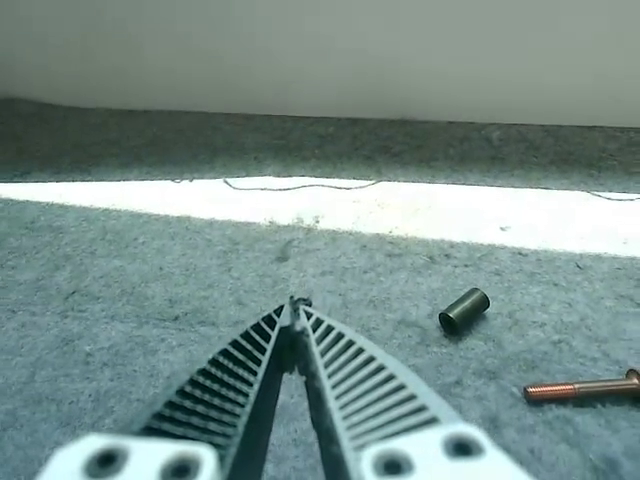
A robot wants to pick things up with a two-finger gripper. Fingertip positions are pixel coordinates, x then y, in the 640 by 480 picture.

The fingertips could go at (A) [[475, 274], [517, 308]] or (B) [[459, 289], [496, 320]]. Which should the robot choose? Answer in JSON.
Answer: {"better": "B", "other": "misses"}

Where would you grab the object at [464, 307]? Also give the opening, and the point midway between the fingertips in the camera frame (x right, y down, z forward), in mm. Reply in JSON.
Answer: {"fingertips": [[442, 297], [486, 333]], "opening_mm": 39, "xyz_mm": [101, 53, 317]}

